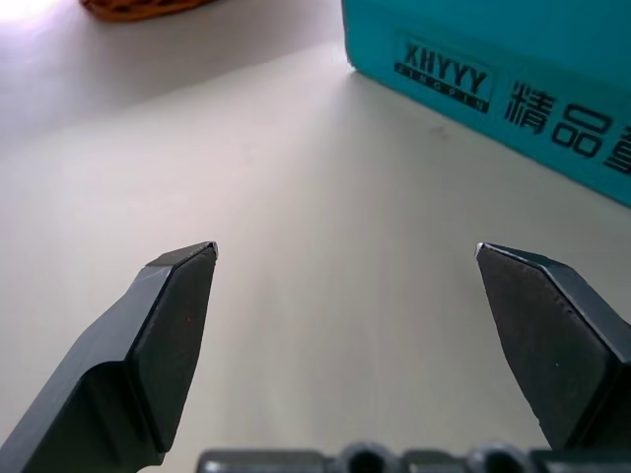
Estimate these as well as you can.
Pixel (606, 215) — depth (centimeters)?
That's 14.8 cm.

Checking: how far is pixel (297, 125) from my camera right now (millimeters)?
The depth is 203 mm.

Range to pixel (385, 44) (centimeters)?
18.8 cm.

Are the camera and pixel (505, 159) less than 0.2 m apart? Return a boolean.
True

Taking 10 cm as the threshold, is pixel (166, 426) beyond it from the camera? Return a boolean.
False

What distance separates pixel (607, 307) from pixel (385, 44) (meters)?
0.162 m

